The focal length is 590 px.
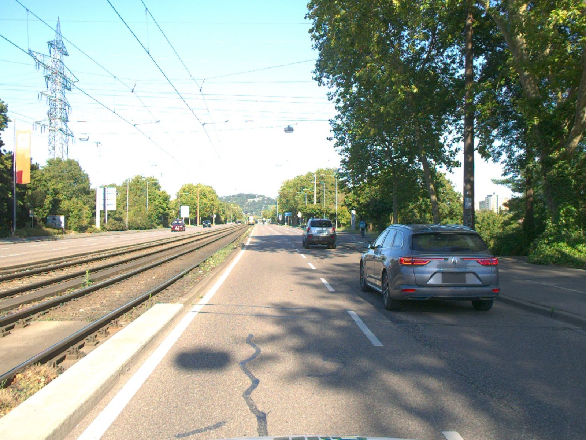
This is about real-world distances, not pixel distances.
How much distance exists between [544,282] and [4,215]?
194 ft

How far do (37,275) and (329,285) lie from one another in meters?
9.14

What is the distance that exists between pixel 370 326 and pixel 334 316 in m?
1.01

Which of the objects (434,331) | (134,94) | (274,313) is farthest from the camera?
(134,94)

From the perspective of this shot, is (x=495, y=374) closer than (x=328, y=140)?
Yes

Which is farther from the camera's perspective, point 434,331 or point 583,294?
point 583,294

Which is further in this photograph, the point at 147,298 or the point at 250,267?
the point at 250,267

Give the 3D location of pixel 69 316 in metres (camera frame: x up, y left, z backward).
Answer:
(-1.61, 3.92, -10.35)

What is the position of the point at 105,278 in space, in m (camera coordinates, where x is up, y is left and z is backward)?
(-1.54, 5.15, -16.20)

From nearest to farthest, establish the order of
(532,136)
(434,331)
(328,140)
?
1. (434,331)
2. (532,136)
3. (328,140)

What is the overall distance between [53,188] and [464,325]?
231 ft

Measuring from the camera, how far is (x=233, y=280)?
1580cm

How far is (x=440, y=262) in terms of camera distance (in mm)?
8871

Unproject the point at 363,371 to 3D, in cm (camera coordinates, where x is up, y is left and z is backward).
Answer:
(-152, -74, -622)

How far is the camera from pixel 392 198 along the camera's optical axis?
44204mm

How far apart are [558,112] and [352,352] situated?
14038 millimetres

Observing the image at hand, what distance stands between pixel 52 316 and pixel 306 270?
10105mm

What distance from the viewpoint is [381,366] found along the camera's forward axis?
6.38 metres

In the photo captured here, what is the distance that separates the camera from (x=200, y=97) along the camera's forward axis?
26174 millimetres

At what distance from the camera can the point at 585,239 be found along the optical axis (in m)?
18.5

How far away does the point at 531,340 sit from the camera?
7921 mm

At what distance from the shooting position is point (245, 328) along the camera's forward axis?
8.51 meters

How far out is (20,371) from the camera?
6797mm
